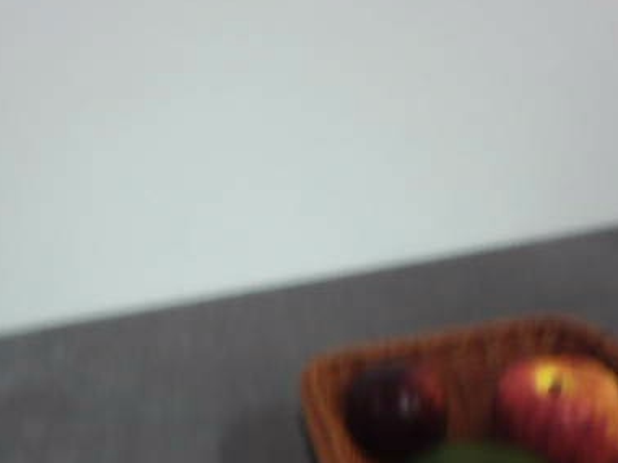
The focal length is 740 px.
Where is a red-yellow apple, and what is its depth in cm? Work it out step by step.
Location: (560, 402)
Edges: (536, 451), (604, 367)
Span in pixels = √((604 - 536)² + (451 - 367)²) = 108 px
True span ≈ 6.0 cm
Depth = focal length · true span / span in pixels = 740 · 6.0 / 108 = 41.1 cm
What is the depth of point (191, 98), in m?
0.678
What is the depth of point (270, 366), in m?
0.615
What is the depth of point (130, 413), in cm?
58.3
